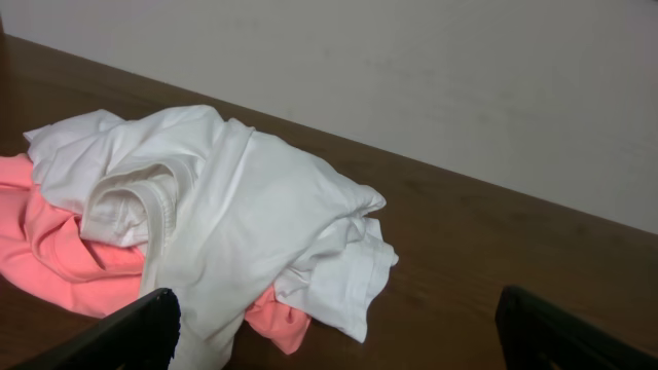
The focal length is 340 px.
[request] Relative to where the hand is now, is the white fabric at (186,183) left or right?
(A) left (B) right
[reply] A
[request] What's the approach distance from the fingertips to the white fabric at (186,183)?
(A) 8.8 cm (B) 15.7 cm
[reply] B
